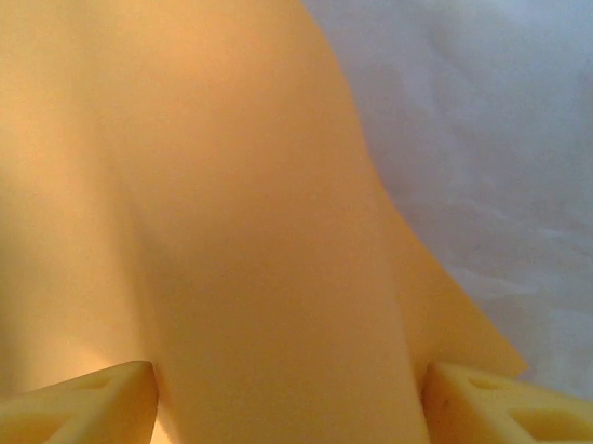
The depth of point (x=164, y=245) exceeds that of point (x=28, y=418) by 2.8 centimeters.
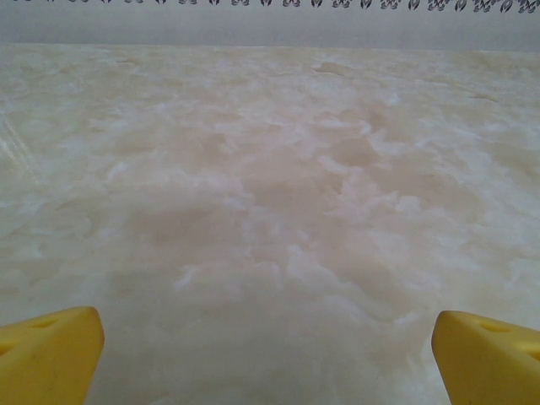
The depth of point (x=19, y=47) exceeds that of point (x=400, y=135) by 8.7 centimeters.
